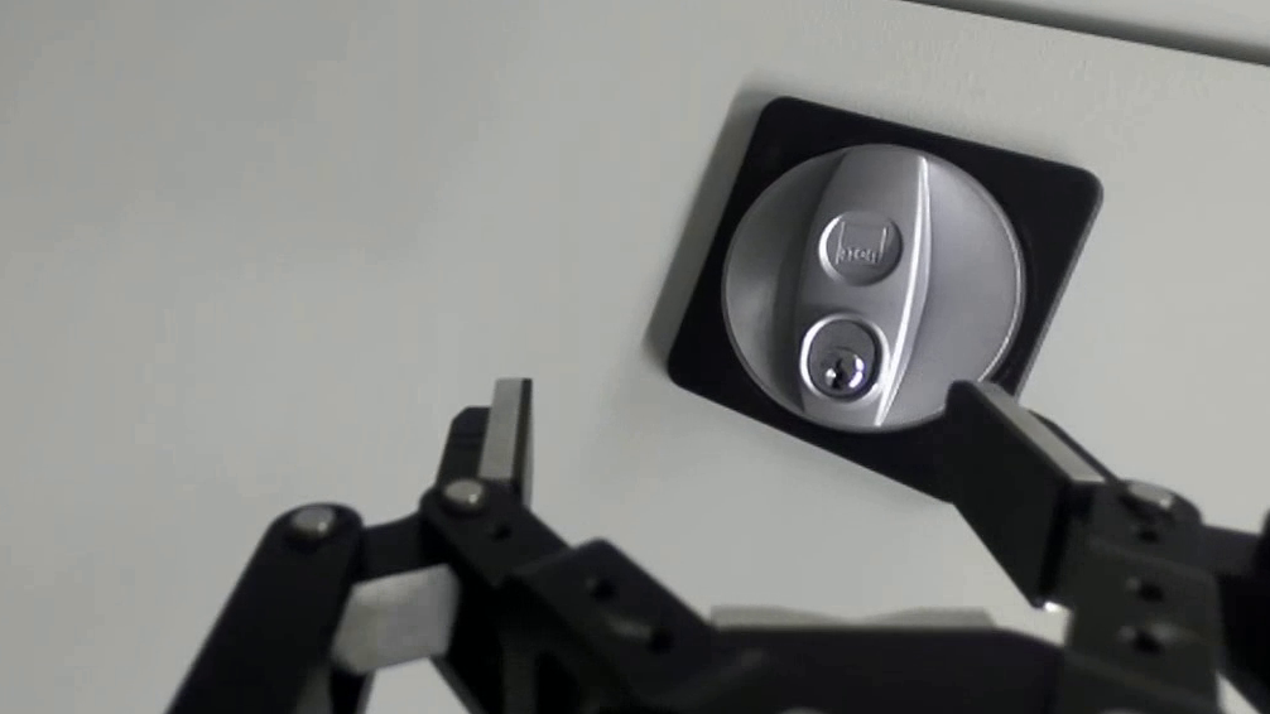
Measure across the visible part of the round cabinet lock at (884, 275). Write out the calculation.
Actual span ≈ 7.6 cm
Opposite edges: (751, 377), (990, 196)
Span in pixels = sqrt((990 - 751)^2 + (377 - 196)^2) = 300 px
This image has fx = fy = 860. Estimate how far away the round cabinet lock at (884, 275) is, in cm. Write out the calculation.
Distance from the camera = focal length * actual span / span in pixels = 860 * 7.6 / 300 = 21.8 cm
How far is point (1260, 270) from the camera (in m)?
0.199
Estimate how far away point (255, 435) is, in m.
0.324
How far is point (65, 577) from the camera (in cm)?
36.4
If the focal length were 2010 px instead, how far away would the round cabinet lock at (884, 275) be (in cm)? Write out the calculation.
Distance from the camera = focal length * actual span / span in pixels = 2010 * 7.6 / 300 = 50.9 cm
